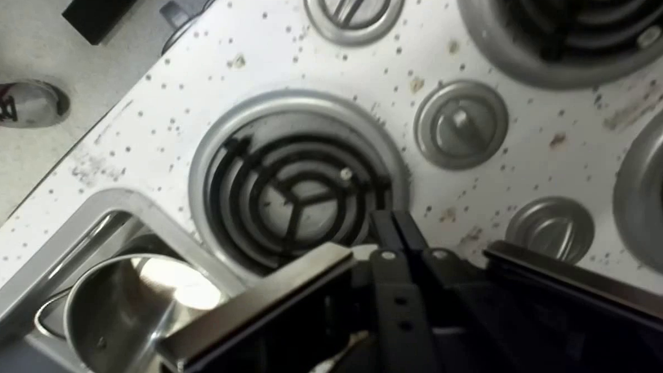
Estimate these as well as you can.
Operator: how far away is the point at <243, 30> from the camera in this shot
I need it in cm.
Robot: It's roughly 22.3 cm from the lens.
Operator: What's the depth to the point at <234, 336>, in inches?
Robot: About 3.5 in.
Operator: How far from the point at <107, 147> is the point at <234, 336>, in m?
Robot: About 0.199 m apart.
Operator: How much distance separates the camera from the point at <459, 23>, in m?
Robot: I'd say 0.222 m.
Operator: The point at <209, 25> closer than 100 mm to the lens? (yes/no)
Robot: No.
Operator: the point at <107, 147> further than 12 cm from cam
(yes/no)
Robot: Yes.
